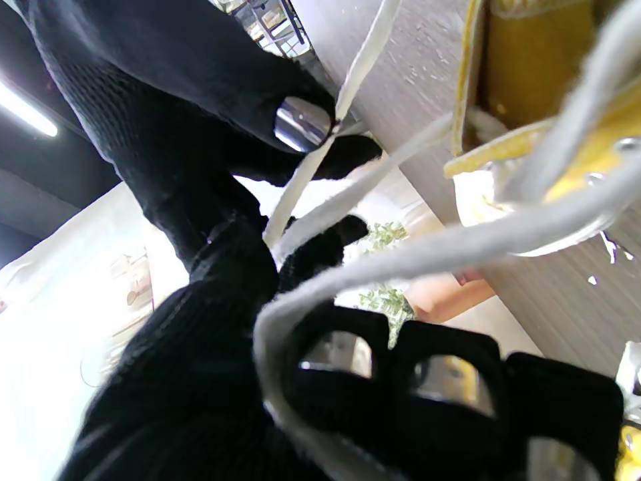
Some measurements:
So how far away from us is the spot at pixel (487, 63) in this picture? That's 3.8 inches.
How far off is the spot at pixel (565, 395) from whoever took this picture? Maybe 2.4 inches.
Ranking the spot at pixel (105, 236) and the spot at pixel (244, 352) by distance from the camera, which comes out farther? That's the spot at pixel (105, 236).
What depth does the camera see the spot at pixel (425, 331) at? About 2.7 inches from the camera.
The spot at pixel (631, 393) is it farther from camera than the spot at pixel (449, 405)? Yep
For the log: distance between the spot at pixel (631, 393) and the spot at pixel (105, 236)? My estimate is 36.2 inches.
